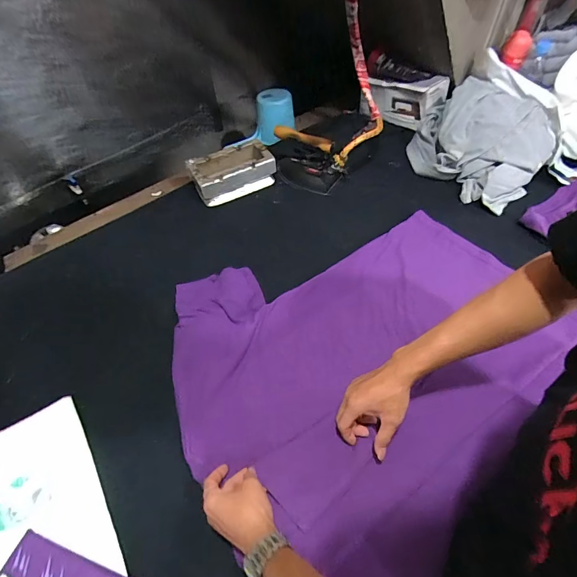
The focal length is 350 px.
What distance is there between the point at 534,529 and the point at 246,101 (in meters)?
1.607

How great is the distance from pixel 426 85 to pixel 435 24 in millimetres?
269

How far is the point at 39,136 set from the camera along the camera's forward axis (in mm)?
1047

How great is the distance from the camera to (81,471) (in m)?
0.557

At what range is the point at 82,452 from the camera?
57.5cm

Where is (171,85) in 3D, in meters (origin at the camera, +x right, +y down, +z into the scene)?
(-0.418, -0.721, 1.265)

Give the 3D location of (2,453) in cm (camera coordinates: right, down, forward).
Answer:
(-47.0, 27.1, 55.3)

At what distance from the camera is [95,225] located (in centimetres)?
98.8

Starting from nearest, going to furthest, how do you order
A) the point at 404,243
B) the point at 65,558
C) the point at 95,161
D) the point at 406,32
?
1. the point at 65,558
2. the point at 404,243
3. the point at 406,32
4. the point at 95,161

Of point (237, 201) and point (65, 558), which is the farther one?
point (237, 201)

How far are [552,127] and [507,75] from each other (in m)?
0.182

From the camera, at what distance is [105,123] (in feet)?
3.754

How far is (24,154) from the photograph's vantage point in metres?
1.049

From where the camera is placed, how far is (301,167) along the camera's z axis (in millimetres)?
980

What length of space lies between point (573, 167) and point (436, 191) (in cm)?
33.8

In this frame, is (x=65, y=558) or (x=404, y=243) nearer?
(x=65, y=558)

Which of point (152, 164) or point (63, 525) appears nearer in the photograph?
point (63, 525)

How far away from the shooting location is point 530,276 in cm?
45.8

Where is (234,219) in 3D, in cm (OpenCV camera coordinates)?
(-14.8, -18.6, 95.5)

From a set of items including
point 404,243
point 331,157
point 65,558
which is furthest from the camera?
point 331,157

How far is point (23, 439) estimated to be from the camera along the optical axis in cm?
56.6

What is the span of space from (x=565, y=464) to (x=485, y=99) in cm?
94.7

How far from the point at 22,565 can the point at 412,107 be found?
1.294 meters
